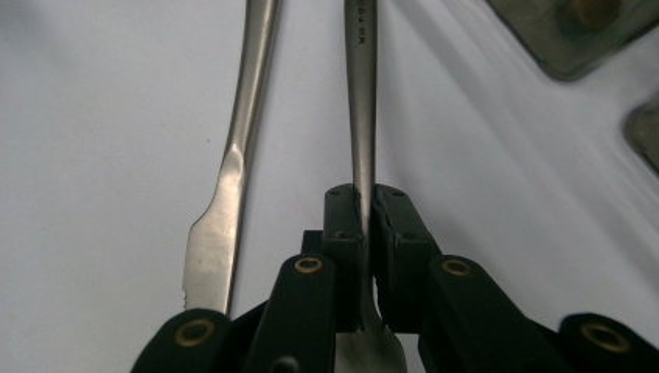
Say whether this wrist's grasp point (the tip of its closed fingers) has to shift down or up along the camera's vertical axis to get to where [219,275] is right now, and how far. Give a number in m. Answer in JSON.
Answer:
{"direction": "down", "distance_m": 0.029}

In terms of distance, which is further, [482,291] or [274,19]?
[274,19]

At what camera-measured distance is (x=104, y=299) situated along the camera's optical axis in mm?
137

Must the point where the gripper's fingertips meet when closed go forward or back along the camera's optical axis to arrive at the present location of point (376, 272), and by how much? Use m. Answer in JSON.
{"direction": "back", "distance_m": 0.026}

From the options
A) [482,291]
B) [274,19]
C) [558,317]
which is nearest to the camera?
[482,291]

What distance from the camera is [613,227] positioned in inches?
4.90

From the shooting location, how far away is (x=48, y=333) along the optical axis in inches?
5.40

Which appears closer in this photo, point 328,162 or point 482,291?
point 482,291

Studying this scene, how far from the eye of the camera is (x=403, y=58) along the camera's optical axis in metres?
0.14

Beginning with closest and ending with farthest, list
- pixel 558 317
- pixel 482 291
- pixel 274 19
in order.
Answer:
pixel 482 291, pixel 558 317, pixel 274 19

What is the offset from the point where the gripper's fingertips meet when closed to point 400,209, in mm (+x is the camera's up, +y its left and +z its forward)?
(1, -9, -28)

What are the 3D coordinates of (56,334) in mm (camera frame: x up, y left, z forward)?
(-61, 111, 137)

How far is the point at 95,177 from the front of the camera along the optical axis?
14.5 centimetres

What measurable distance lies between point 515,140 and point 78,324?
0.19m

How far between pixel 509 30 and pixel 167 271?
171 millimetres

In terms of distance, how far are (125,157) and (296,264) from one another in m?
0.12

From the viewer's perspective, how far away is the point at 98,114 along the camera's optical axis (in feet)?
0.49

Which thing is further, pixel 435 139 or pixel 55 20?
pixel 55 20

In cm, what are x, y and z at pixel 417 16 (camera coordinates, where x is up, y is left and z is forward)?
(7.2, -3.7, 14.3)

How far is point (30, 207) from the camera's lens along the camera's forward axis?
0.15 meters

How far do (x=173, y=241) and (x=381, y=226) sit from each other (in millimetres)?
95

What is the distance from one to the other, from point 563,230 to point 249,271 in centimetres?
12.1

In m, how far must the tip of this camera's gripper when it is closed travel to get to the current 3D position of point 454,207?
0.04

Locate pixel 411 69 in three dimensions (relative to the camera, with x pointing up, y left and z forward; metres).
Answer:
(0.049, -0.034, 0.140)

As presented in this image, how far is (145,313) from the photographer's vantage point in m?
0.14

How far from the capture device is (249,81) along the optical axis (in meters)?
0.14
